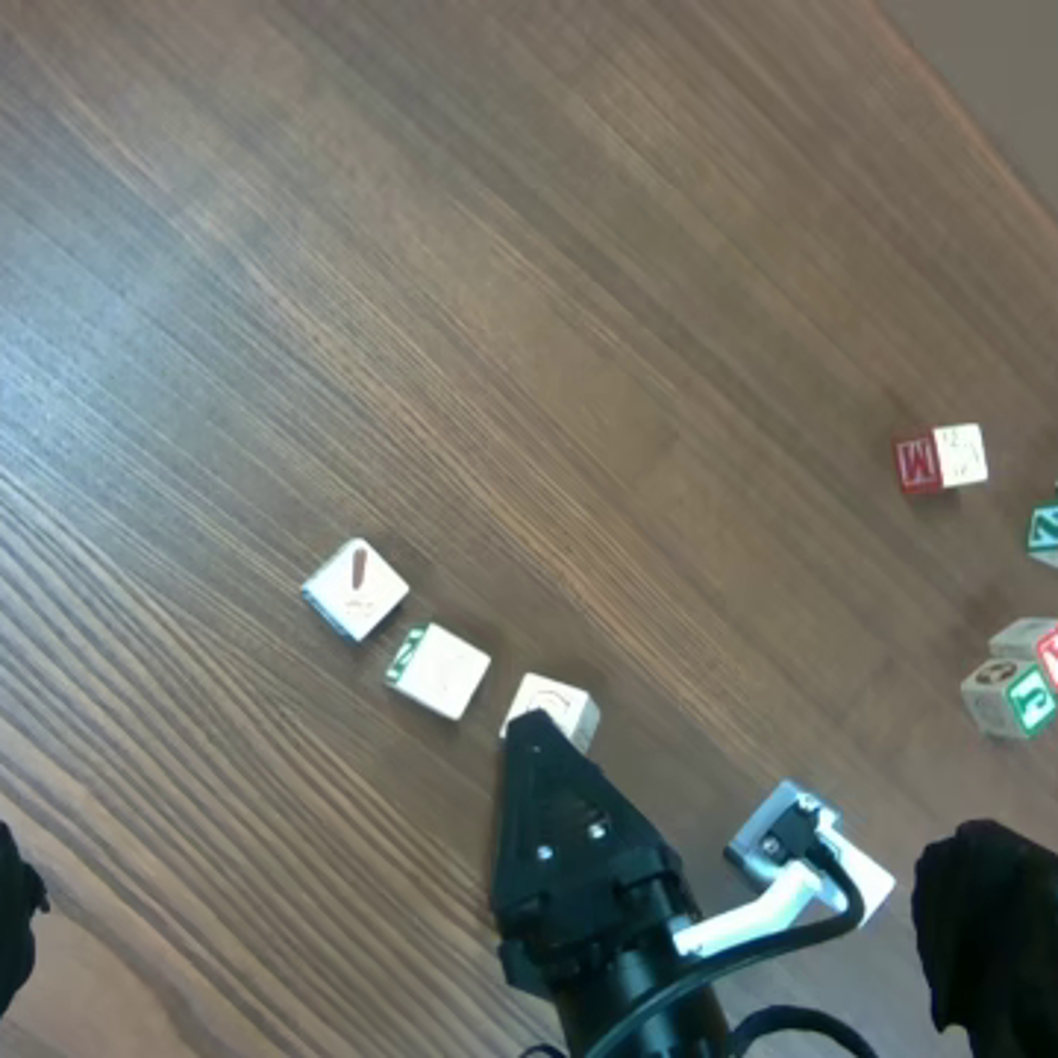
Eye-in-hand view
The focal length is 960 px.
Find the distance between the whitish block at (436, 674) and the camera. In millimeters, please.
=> About 390 mm.
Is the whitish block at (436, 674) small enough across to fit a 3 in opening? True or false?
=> True.
